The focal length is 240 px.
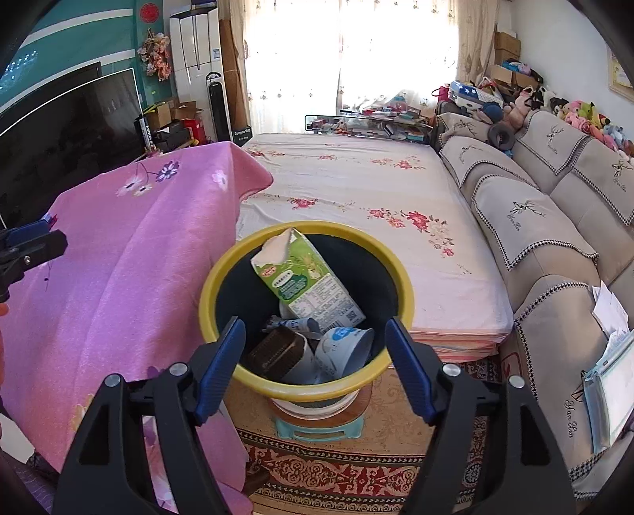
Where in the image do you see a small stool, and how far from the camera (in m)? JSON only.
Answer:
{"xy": [317, 426], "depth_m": 0.412}

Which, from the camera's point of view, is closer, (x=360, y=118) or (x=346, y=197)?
(x=346, y=197)

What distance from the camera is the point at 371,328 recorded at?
1.033ft

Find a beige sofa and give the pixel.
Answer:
(555, 221)

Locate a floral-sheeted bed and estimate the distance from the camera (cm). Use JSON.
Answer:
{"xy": [356, 190], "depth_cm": 131.6}

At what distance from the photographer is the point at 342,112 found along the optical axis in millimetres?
2295

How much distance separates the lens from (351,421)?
418 mm

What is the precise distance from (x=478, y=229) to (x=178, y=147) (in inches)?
90.13

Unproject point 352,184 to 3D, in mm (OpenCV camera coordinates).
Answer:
(220, -438, 1366)

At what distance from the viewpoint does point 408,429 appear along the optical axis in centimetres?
62.7

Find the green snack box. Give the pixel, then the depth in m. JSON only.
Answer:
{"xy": [309, 277], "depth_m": 0.319}

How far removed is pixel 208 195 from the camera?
1.021ft

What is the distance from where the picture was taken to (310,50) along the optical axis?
184.7 centimetres

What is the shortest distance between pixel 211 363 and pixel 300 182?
1.41m

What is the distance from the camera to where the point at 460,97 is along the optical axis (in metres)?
1.43

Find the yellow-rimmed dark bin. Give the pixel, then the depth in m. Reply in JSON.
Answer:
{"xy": [300, 229], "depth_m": 0.326}

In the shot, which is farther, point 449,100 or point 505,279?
point 449,100

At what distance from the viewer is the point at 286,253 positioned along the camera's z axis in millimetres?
310

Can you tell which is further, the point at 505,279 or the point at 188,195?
the point at 505,279

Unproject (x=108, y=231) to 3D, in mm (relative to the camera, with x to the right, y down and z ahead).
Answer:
(-317, -43, 272)

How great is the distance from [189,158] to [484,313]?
99.4 centimetres

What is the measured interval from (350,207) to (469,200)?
2.391 feet

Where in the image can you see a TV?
(67, 118)
